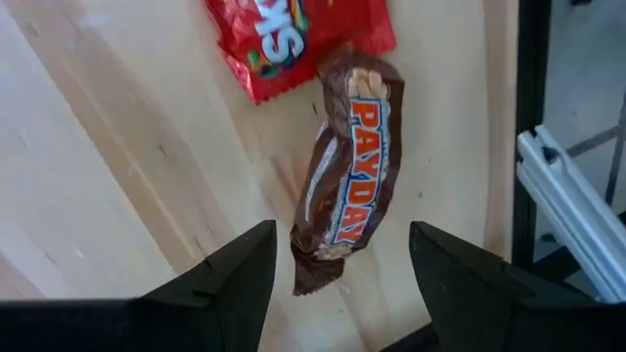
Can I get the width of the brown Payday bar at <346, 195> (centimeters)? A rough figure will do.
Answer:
My estimate is 3 cm.
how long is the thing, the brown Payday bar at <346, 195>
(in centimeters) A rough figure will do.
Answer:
That's around 9 cm.
